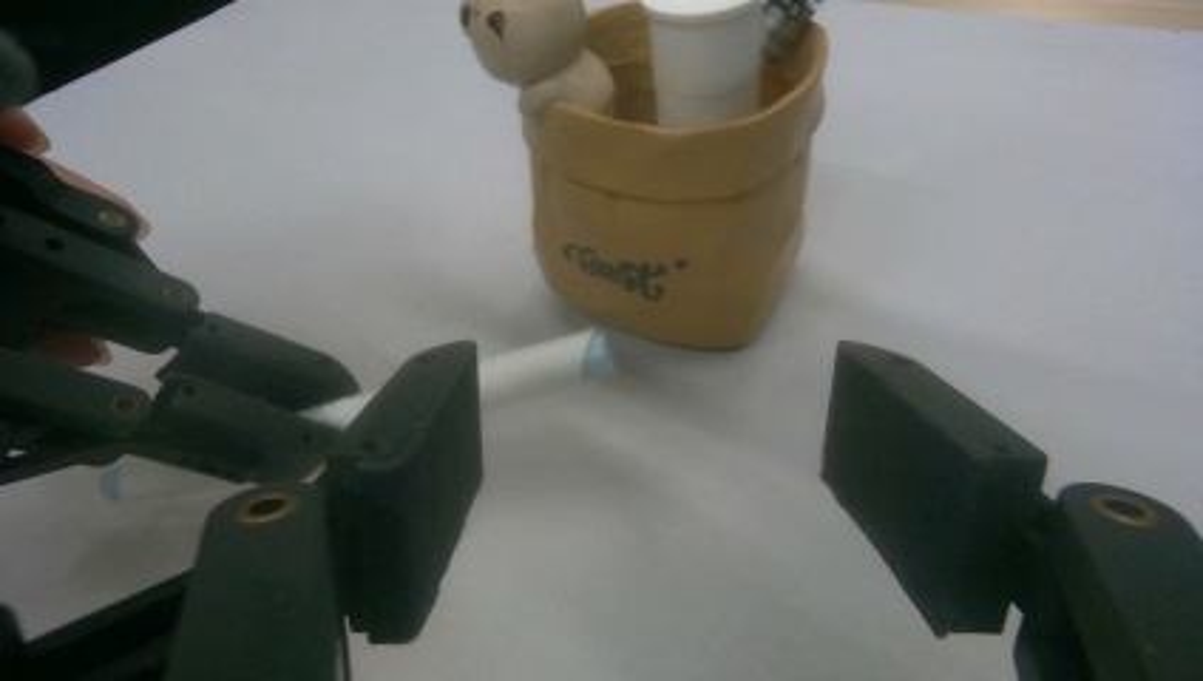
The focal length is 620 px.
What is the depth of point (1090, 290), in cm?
18.6
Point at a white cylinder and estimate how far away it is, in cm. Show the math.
Location: (699, 49)
Edge pixels: (653, 63), (761, 63)
Span in pixels = 761 - 653 = 108 px
Actual span: about 2.3 cm
Depth = focal length * actual span / span in pixels = 620 * 2.3 / 108 = 13.2 cm
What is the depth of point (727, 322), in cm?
17.5
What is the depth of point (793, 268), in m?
0.209
